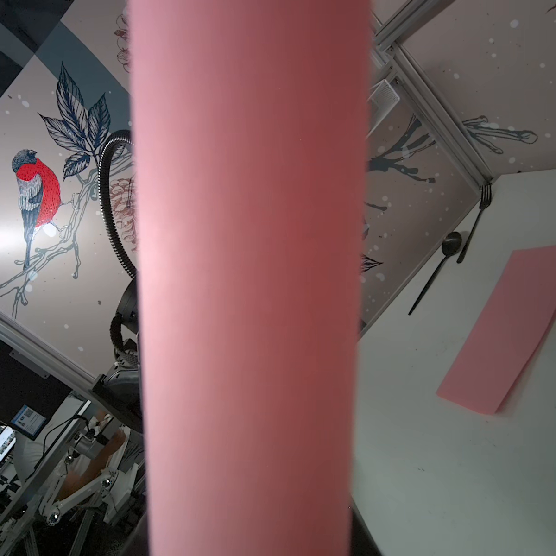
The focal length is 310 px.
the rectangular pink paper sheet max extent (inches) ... 11.8
